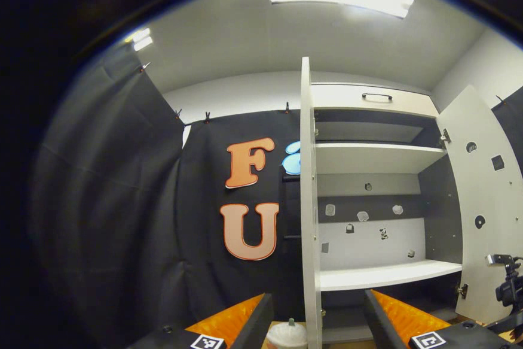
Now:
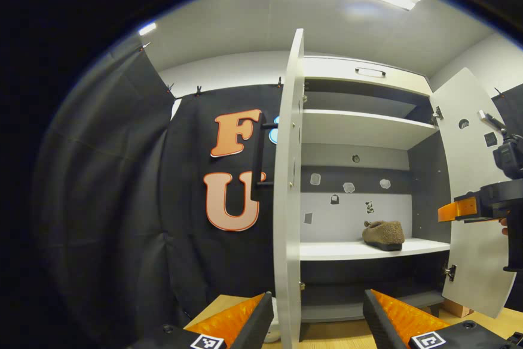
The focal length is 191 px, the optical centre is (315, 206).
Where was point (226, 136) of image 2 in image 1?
[240, 166]
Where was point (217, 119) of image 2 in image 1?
[229, 148]
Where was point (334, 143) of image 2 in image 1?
[346, 172]
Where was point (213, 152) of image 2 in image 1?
[228, 184]
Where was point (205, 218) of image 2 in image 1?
[223, 248]
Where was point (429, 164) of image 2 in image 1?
[439, 187]
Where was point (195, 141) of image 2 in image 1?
[209, 171]
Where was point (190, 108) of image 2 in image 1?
[201, 135]
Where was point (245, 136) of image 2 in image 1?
[259, 166]
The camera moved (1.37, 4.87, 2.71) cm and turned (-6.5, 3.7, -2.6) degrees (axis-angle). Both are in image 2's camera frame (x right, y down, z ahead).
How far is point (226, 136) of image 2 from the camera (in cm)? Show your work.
Same point in image 1: (240, 166)
Lens distortion: too large to triangulate
Depth by eye ~ 83.9 cm
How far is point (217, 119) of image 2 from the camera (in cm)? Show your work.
Same point in image 1: (229, 148)
Lens distortion: too large to triangulate
Depth by eye ~ 83.8 cm
